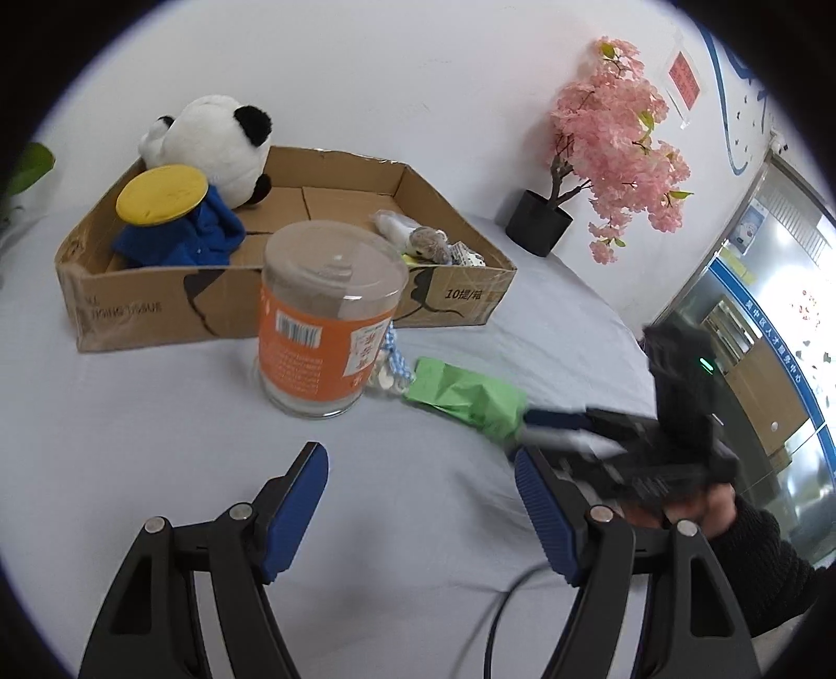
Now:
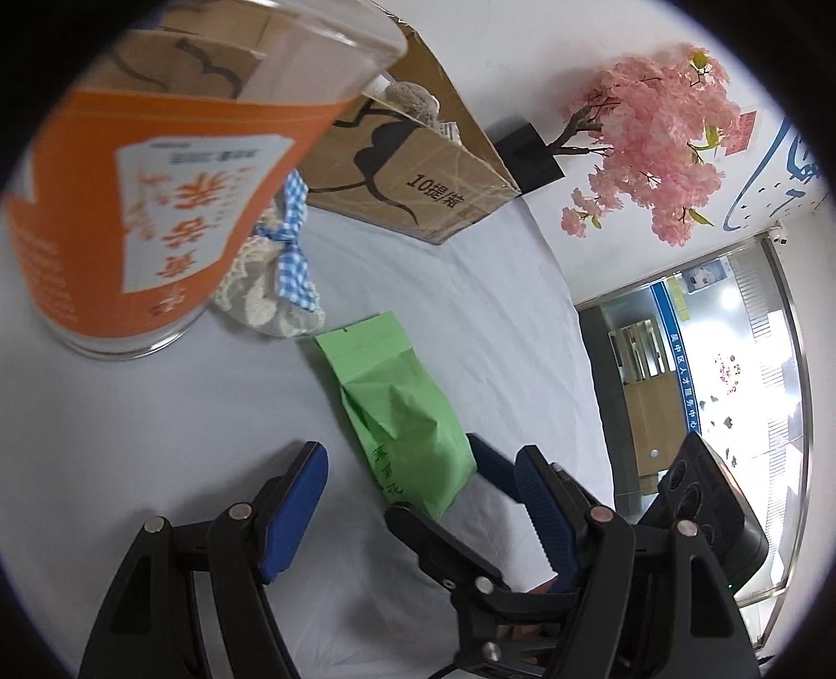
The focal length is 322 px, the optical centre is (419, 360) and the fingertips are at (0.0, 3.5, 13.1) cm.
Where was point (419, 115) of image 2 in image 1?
[435, 251]
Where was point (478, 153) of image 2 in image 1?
[484, 252]
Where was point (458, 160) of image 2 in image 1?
[465, 273]
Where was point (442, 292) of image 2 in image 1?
[495, 354]
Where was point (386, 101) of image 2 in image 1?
[413, 248]
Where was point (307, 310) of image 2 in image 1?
[409, 378]
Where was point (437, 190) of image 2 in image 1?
[464, 294]
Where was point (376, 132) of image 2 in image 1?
[416, 279]
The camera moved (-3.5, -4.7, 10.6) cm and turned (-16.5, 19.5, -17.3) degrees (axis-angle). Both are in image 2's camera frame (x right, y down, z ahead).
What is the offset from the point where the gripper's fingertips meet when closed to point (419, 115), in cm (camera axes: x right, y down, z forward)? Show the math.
In image 1: (435, 251)
Lens distortion: too large to triangulate
Depth ≈ 15.5 cm
Right of the camera ≈ 0.0 cm
Down from the camera ≈ -15.0 cm
Offset = (right, down, depth) - fingertips = (0.0, -15.0, 15.5) - (0.0, 3.5, 13.1) = (0.0, -18.5, 2.4) cm
Would closing now pinch that exact spot? no
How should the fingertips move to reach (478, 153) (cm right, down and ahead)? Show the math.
In image 1: (484, 252)
Lens distortion: noticeable, but triangulation still works here
Corrected for the turn = (484, 252) rotated by (16.5, -19.5, 17.3) degrees = (423, 152)
Parallax in x = 423 - 478 = -55 px
Pixels from centre = 423 - 419 = 4 px
Depth = (focal length × move right - pixels from centre × move ahead) / parallax = (322 × (-3.5) - 4 × 10.6) / (-55) = (-1127 - 42.4) / (-55) = -1169.4 / (-55) = 21.3 cm
Right of the camera ≈ 4.7 cm
Down from the camera ≈ -16.3 cm
Offset = (right, down, depth) - fingertips = (4.7, -16.3, 21.3) - (0.0, 3.5, 13.1) = (4.7, -19.8, 8.2) cm
Would closing now pinch that exact spot? no
